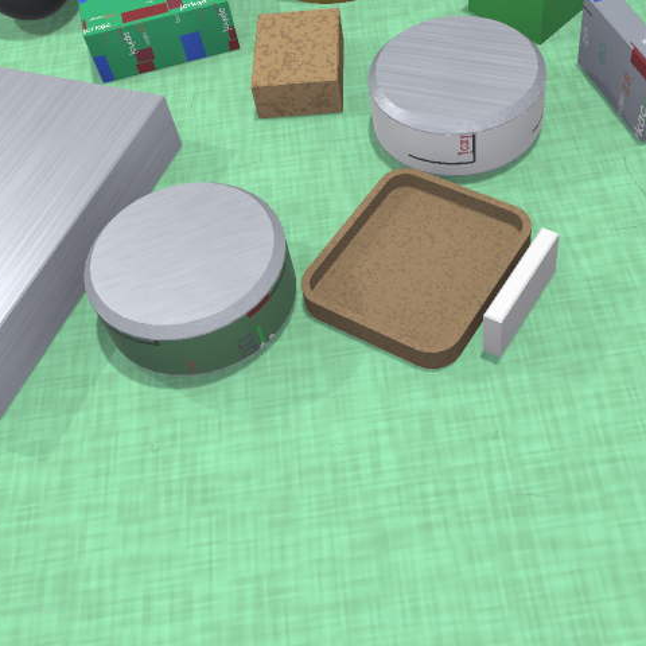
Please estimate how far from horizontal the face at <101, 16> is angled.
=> 0°
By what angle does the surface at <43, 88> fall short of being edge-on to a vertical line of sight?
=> 90°
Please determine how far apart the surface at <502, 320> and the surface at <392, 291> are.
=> 6.0 centimeters
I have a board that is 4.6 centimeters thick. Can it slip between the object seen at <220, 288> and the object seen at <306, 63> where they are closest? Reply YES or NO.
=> YES
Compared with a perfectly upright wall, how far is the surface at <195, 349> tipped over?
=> 0°
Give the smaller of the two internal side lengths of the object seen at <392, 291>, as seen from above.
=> 6.9 centimeters
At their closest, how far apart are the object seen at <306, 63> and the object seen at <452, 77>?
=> 1.8 centimeters
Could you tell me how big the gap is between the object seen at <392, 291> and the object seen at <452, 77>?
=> 0.6 centimeters
